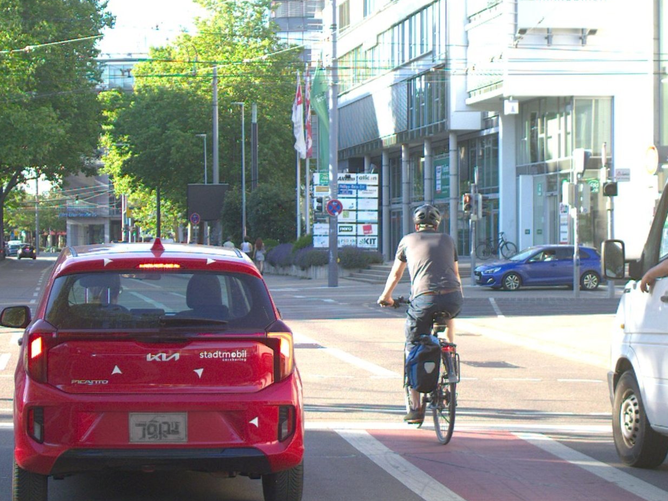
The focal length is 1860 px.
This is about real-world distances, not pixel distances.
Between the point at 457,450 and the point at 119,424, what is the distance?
4.39 m

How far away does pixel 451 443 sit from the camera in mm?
14115

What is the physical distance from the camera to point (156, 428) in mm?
9843

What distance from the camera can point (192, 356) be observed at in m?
9.89

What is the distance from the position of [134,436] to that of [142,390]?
0.25 meters

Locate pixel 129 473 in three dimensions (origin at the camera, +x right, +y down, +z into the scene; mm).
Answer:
(-1118, 1210, 10140)

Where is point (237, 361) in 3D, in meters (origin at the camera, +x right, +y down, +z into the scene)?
(-0.51, 0.59, 9.92)

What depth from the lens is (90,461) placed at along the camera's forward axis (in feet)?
32.2

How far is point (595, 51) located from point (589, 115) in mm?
2502

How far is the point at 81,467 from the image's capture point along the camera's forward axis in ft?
32.2

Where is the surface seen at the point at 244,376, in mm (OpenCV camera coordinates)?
(-478, 672, 9951)

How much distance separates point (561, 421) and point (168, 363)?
22.5 ft

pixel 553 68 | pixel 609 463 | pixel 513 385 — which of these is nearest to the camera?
pixel 609 463

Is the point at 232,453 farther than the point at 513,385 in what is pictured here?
No

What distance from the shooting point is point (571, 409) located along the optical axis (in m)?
17.1

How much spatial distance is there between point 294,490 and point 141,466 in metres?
0.85

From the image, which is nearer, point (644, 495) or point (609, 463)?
point (644, 495)

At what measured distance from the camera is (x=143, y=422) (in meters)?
9.83

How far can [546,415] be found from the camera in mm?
16597

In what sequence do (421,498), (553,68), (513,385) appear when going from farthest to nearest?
(553,68)
(513,385)
(421,498)

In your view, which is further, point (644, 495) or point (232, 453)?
point (644, 495)

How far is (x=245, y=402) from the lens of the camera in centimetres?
992

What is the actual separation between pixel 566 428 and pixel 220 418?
616cm
